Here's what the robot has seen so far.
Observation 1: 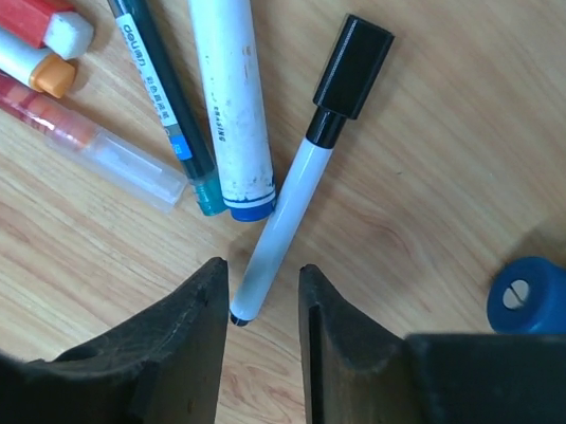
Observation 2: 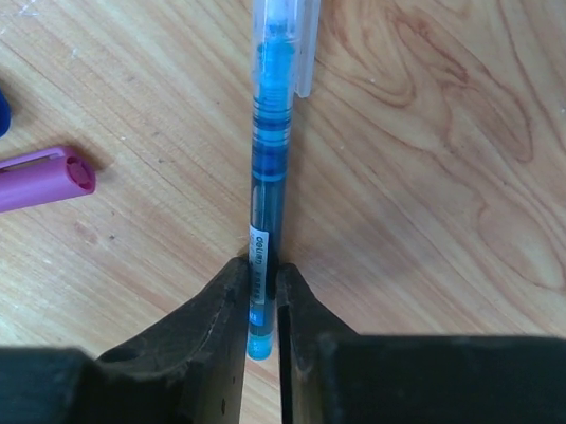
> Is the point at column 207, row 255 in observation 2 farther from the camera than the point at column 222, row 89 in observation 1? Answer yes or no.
Yes
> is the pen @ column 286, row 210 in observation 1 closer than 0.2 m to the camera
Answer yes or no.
Yes
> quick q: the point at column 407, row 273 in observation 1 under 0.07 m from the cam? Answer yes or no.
No
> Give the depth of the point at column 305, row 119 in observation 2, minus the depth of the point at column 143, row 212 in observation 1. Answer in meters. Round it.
-0.03
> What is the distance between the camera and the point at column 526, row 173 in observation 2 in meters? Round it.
0.12
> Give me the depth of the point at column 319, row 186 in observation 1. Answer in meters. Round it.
0.14
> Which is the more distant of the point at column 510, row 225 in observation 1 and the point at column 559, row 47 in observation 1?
point at column 510, row 225 in observation 1
